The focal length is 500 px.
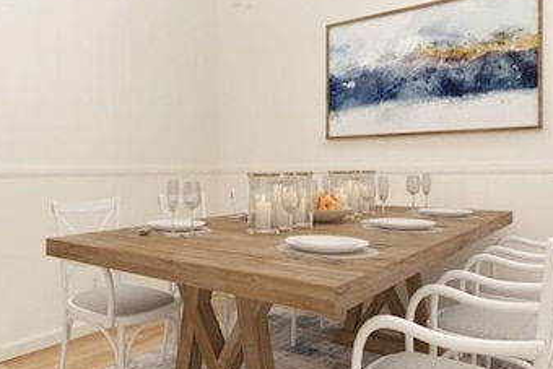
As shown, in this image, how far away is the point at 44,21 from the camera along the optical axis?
9.05ft

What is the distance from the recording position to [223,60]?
4095 mm

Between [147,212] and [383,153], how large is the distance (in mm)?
1669

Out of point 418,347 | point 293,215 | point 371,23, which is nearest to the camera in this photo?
point 293,215

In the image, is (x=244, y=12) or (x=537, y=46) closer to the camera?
(x=537, y=46)

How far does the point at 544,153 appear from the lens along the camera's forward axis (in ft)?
9.28

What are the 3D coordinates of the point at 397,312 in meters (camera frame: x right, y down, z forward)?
(0.66, 0.71, 2.90)

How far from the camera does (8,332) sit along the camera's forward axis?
2.63 meters

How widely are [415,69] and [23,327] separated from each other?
9.11 feet

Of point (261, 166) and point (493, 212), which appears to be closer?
point (493, 212)

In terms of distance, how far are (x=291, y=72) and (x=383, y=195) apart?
4.87 ft

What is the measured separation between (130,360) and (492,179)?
2.25 m

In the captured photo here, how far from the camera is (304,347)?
9.52 feet

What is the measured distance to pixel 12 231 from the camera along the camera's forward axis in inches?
104

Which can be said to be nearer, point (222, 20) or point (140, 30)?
point (140, 30)

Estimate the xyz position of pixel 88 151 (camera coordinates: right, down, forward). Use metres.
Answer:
(-1.21, -0.21, 3.07)

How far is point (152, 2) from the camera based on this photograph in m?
3.49

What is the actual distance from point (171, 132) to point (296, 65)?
1062 mm

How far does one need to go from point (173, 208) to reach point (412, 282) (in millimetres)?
1627

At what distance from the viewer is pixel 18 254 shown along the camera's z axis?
268cm

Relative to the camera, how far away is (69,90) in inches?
115

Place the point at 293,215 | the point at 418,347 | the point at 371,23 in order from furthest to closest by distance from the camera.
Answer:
1. the point at 371,23
2. the point at 418,347
3. the point at 293,215

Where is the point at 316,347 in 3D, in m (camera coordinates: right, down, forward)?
(0.21, 0.92, 2.91)
